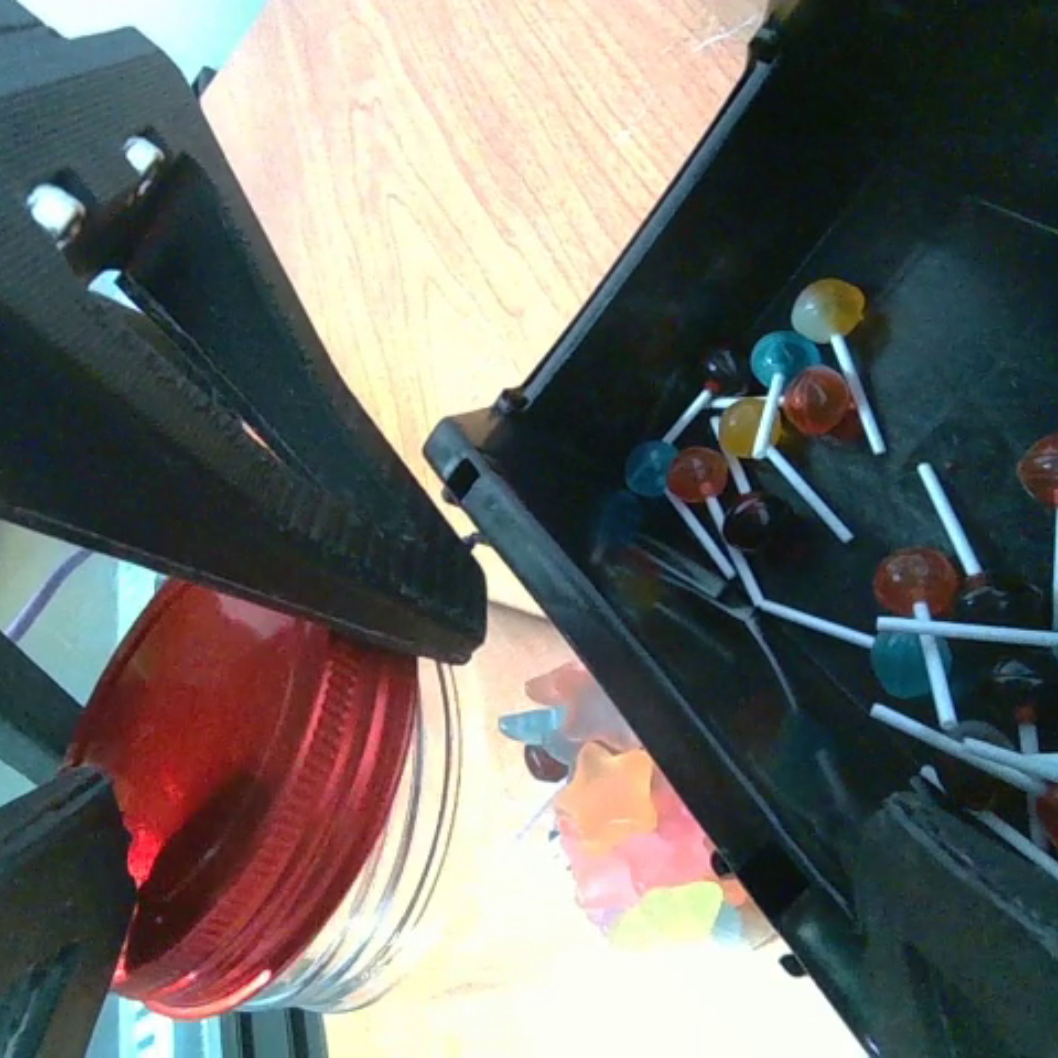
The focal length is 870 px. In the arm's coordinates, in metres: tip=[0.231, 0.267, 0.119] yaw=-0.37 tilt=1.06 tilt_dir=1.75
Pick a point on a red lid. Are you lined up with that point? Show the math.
Red lid: pixel (247, 728)
Going straight down, the gripper lands at: (874, 857)
Gap right in the image: about -0.023 m
Gap up in the image: about 0.012 m
Image right, in the arm's axes = (cos(yaw), sin(yaw)) = (cos(-0.37), sin(-0.37)) = (0.932, -0.362)
Image up, in the arm's axes = (-sin(yaw), cos(yaw)) = (0.362, 0.932)
Move = gap right * image right + gap up * image up = -0.023 * (0.932, -0.362) + 0.012 * (0.362, 0.932) = (-0.017, 0.020) m
Target = tip + move = (0.231, 0.267) + (-0.017, 0.020) = (0.214, 0.287) m
Length of the move = sqrt((-0.017)^2 + 0.020^2) = 0.026 m
Lined up (within 0.02 m)? 0.026 >= 0.02, so no
